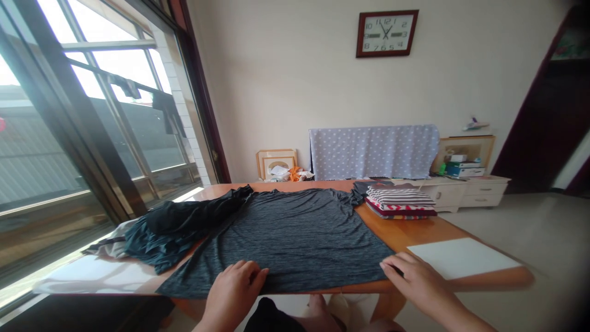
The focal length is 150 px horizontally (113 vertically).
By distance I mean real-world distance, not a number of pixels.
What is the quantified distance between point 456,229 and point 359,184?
0.39m

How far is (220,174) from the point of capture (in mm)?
1624

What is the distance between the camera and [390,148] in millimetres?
1561

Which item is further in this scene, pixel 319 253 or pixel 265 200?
pixel 265 200

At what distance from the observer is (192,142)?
153.6 cm

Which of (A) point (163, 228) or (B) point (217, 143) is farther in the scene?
(B) point (217, 143)

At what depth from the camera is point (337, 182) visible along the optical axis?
94.5 centimetres

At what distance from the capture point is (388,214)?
548 mm

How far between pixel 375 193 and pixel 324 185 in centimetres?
36.1

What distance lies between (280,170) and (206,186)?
908mm

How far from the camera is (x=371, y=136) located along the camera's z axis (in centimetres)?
150.3

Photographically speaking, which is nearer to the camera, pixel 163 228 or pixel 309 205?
pixel 163 228

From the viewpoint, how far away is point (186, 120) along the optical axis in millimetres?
1435

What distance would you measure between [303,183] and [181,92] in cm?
152.7

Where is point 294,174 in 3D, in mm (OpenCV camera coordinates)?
(-23, 62, 1584)

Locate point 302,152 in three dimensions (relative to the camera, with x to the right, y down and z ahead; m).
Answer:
(0.071, -0.265, 1.650)

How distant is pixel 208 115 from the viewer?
1.36 m

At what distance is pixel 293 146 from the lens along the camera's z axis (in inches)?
66.94

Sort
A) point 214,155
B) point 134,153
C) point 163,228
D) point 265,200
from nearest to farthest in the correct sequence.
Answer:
1. point 163,228
2. point 265,200
3. point 214,155
4. point 134,153

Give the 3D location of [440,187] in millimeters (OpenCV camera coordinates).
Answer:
(1581, 255, 1619)

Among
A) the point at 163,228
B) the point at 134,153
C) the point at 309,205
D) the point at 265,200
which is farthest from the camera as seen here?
the point at 134,153

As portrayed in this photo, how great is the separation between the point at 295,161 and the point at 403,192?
1326 millimetres

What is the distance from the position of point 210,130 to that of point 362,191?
59.26 inches
